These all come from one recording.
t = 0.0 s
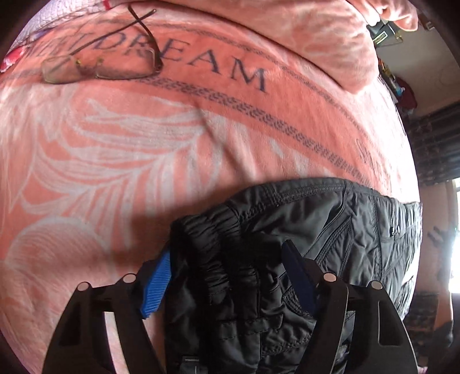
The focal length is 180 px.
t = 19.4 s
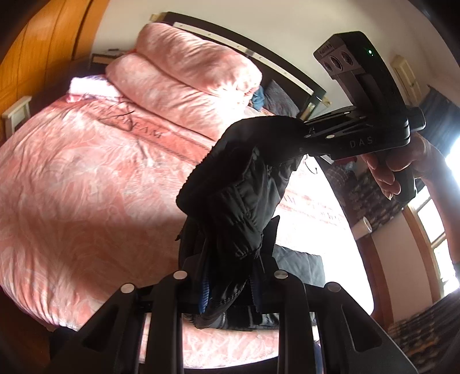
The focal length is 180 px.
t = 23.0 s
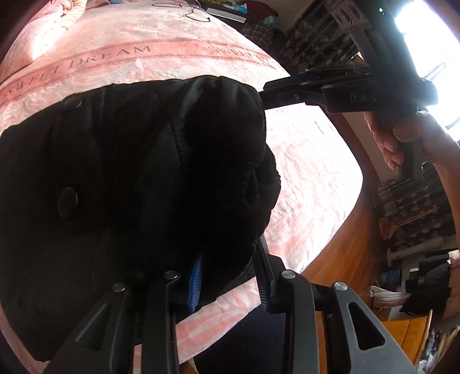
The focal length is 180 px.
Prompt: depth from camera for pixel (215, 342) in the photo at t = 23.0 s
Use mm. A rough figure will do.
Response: 149 millimetres

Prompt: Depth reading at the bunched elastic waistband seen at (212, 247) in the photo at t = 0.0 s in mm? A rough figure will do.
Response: 102 millimetres

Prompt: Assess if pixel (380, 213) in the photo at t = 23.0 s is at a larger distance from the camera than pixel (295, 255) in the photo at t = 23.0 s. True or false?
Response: true

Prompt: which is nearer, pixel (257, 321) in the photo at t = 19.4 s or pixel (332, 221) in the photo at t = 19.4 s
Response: pixel (257, 321) in the photo at t = 19.4 s

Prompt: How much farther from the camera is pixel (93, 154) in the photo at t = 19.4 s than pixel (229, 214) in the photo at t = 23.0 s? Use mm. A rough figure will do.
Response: 271 millimetres

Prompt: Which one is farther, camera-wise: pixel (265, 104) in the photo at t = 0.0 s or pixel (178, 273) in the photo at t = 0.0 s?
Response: pixel (265, 104) in the photo at t = 0.0 s

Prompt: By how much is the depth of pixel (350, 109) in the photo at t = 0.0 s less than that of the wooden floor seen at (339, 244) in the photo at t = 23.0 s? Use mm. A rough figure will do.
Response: 817 millimetres

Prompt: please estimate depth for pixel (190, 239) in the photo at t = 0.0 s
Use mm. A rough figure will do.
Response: 97 millimetres

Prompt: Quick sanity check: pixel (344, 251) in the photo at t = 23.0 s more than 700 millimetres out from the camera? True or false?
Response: true

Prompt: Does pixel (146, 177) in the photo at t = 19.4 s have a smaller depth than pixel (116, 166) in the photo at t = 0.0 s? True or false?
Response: false

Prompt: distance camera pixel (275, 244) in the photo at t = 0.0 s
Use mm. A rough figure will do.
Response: 113 millimetres

